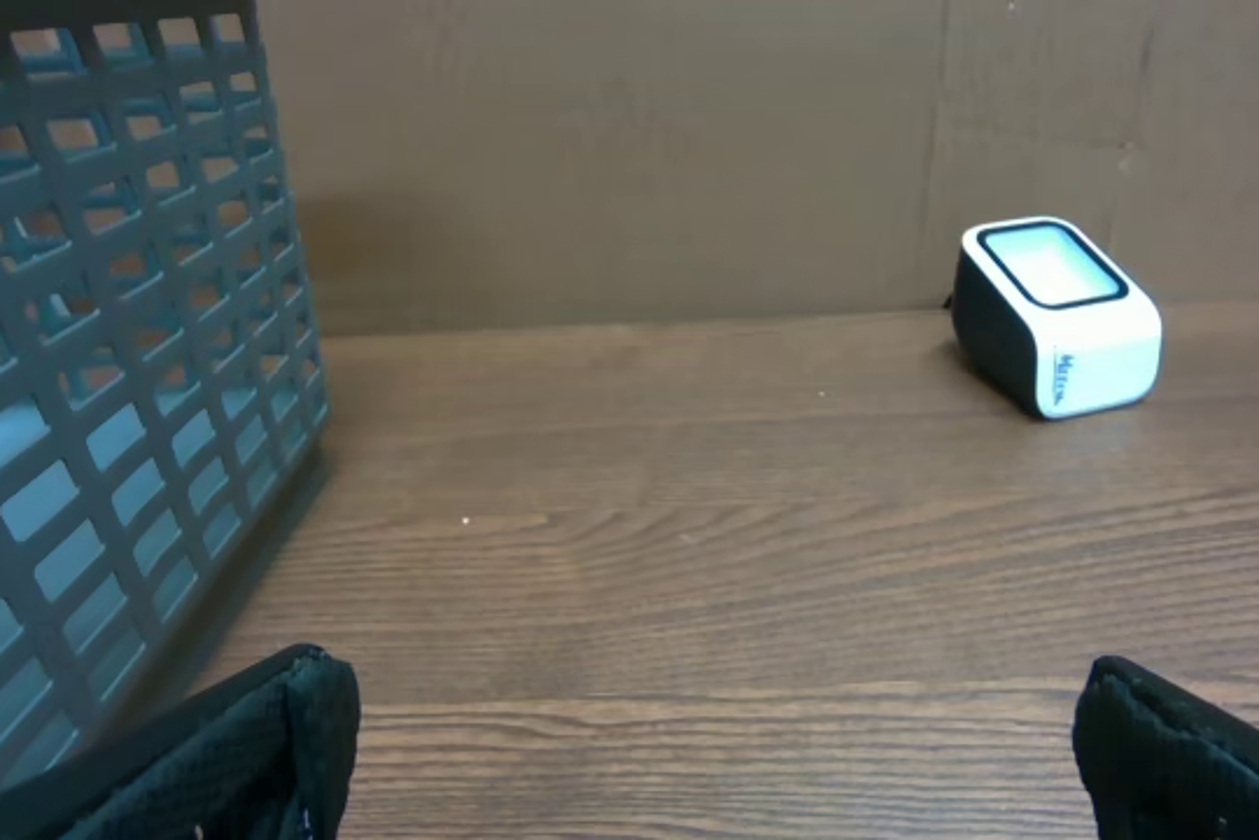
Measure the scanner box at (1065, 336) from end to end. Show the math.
True size ~ 14.9 cm
Endpoints: (961, 237), (1135, 403)
Apparent size = sqrt((1135 - 961)**2 + (403 - 237)**2) = 240 px
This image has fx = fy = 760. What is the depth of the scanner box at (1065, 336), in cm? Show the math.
Distance from the camera = focal length * true size / apparent size = 760 * 14.9 / 240 = 47.2 cm
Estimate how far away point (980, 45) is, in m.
0.525
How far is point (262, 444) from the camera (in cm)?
34.1
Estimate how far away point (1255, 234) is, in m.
0.587
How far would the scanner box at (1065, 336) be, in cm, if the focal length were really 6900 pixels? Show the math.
Distance from the camera = focal length * true size / apparent size = 6900 * 14.9 / 240 = 428.4 cm
